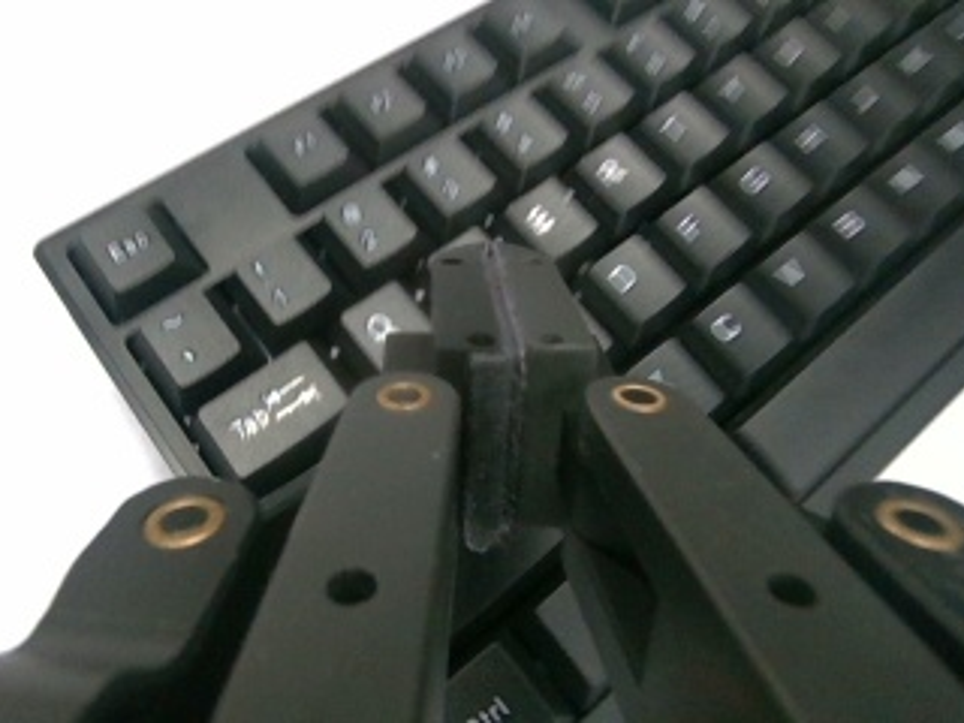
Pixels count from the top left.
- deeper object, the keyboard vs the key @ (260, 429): the keyboard
